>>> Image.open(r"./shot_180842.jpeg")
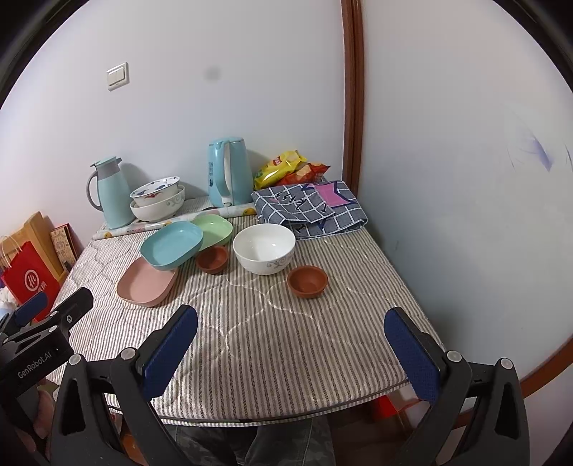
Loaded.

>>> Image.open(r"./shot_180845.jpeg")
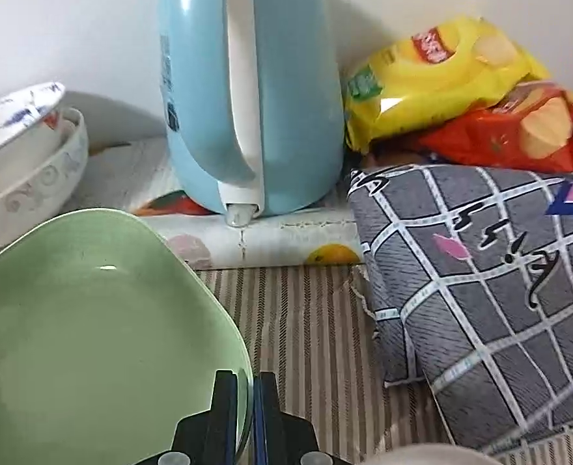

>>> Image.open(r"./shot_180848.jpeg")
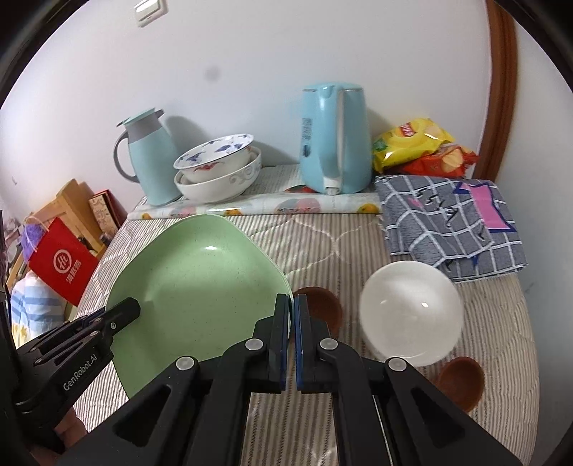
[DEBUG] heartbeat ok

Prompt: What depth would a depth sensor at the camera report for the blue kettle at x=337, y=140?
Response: about 27 cm

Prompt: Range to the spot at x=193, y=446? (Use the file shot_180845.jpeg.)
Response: about 8 cm

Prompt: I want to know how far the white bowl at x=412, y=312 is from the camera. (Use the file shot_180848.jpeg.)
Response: about 23 cm

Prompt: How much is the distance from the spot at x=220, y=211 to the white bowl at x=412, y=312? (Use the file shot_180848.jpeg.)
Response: about 36 cm

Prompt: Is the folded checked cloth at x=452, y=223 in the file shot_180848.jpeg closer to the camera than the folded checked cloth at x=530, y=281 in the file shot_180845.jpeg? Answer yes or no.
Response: no

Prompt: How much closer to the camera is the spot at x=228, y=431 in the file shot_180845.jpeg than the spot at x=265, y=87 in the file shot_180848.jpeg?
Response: 30 cm

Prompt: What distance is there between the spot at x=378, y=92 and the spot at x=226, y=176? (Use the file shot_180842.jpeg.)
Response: about 52 cm

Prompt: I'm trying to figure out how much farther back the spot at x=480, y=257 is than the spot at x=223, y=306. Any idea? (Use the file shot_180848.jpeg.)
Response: about 10 cm

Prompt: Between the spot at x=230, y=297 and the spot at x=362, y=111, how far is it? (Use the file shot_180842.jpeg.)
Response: about 70 cm

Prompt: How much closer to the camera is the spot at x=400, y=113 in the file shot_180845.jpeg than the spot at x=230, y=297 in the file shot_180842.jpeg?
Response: 8 cm

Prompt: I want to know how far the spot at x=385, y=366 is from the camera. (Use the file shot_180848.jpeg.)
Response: about 6 cm

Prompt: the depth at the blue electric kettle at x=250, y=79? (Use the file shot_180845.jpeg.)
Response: about 23 cm

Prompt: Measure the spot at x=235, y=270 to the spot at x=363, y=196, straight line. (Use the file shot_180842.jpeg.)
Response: about 55 cm

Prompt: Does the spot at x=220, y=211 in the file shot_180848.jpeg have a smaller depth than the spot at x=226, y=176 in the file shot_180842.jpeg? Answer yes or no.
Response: yes

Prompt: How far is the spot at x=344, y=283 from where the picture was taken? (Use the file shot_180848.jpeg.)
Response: about 29 cm

